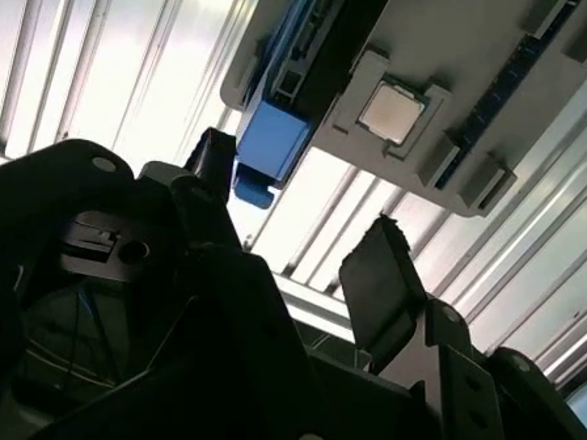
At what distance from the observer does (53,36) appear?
33.6cm

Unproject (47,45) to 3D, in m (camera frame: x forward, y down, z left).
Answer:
(0.339, -0.117, 0.164)

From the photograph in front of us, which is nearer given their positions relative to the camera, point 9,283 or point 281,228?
point 9,283

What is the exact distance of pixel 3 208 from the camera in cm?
7.9

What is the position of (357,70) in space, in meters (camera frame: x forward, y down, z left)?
(0.331, -0.094, -0.040)

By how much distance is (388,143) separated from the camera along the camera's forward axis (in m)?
0.355

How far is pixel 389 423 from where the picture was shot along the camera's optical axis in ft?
0.280

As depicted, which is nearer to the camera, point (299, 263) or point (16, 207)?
point (16, 207)

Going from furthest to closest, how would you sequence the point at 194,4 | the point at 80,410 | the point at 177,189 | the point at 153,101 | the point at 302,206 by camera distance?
the point at 302,206 → the point at 153,101 → the point at 194,4 → the point at 177,189 → the point at 80,410

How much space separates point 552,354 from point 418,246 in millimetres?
176

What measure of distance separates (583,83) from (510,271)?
0.154 metres

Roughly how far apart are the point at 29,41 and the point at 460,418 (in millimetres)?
359

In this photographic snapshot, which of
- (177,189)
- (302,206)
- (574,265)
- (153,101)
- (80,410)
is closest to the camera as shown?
(80,410)

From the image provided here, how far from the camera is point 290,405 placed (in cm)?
6.8

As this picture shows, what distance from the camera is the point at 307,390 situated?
0.237ft

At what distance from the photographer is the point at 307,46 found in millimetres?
189

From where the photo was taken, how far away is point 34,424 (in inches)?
2.48

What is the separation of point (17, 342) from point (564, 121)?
38.4cm

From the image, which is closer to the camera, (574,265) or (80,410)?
(80,410)

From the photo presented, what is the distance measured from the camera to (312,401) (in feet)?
0.233

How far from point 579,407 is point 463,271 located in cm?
16.1

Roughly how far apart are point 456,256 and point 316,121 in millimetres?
261

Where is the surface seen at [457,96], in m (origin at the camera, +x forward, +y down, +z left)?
(0.348, -0.081, -0.107)
